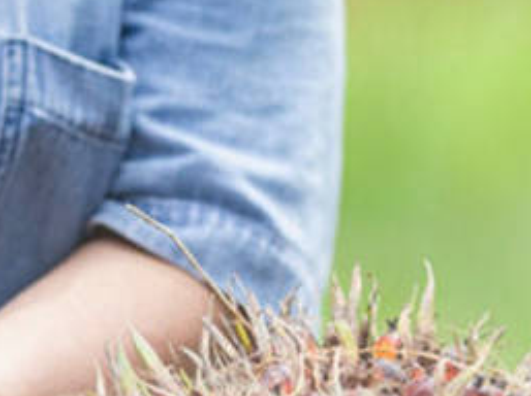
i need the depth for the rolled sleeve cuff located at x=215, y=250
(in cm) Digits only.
153.6
